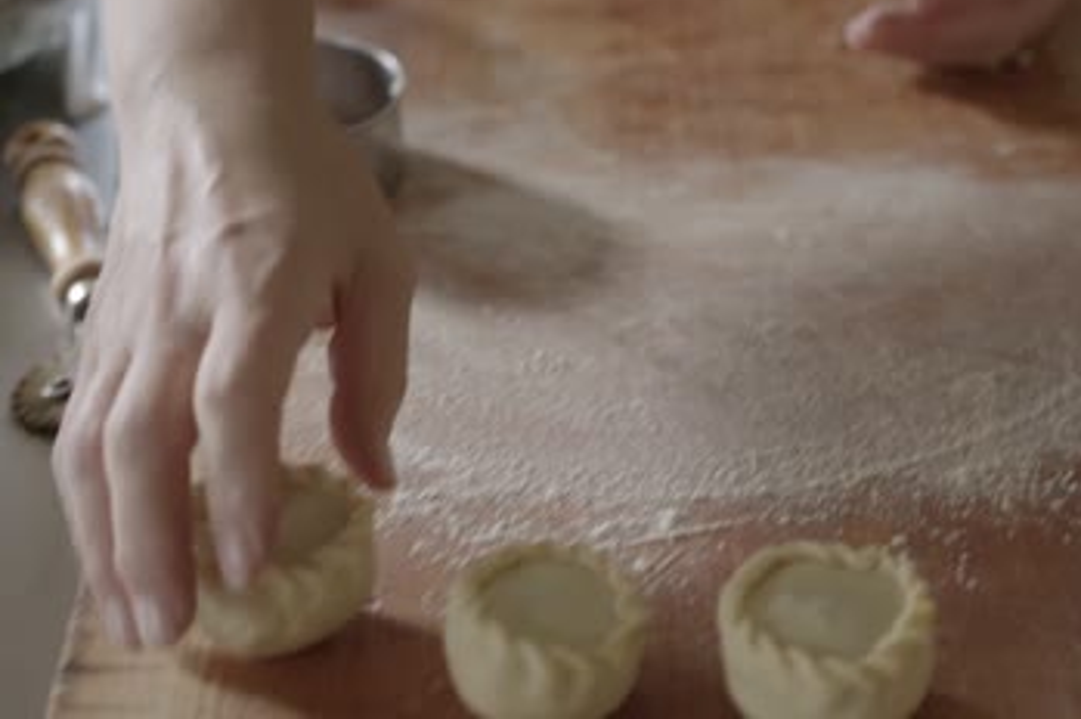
Q1. Any idea how wide the crimped dough pastry at column 295, row 571 is? Use metres. Round it. Leave out the unit.
A1. 0.06

Q2. In this picture, how far from the camera is the crimped dough pastry at column 295, row 571? Use metres. Round it. Leave out the unit.
A2. 0.86

